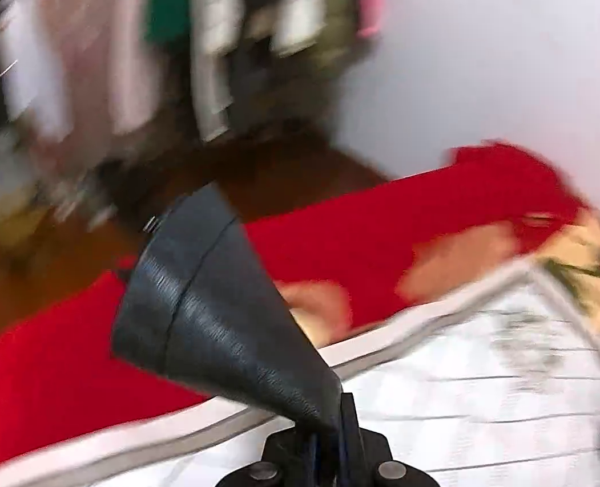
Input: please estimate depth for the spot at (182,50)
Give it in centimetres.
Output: Maybe 97.8 centimetres.
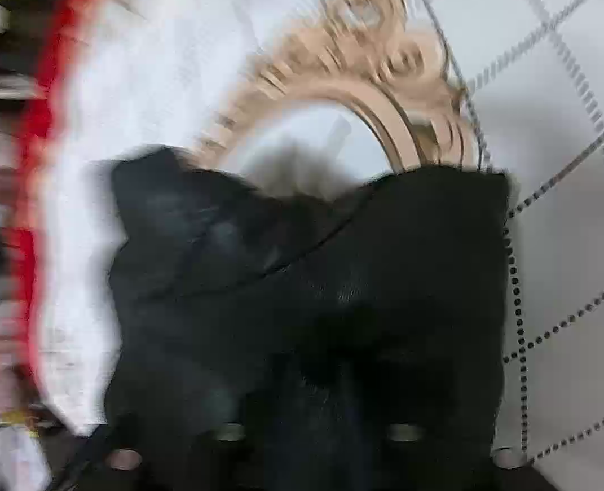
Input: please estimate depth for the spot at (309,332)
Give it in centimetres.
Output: Maybe 11.4 centimetres.
